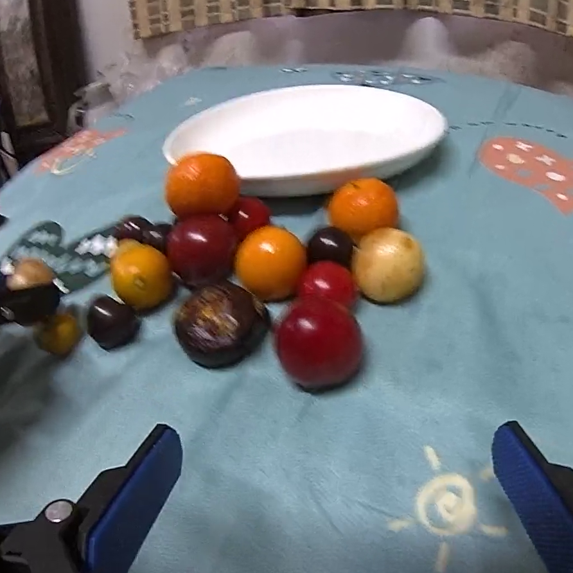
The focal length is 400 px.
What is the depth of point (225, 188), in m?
0.21
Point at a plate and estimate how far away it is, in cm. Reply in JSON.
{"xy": [299, 139], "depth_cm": 36.2}
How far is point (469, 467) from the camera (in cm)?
14.3
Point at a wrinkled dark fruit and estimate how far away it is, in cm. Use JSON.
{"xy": [220, 324], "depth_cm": 17.9}
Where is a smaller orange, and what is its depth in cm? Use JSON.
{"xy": [270, 264], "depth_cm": 19.8}
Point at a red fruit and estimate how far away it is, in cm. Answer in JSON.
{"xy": [317, 333], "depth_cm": 15.9}
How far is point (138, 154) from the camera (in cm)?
38.1
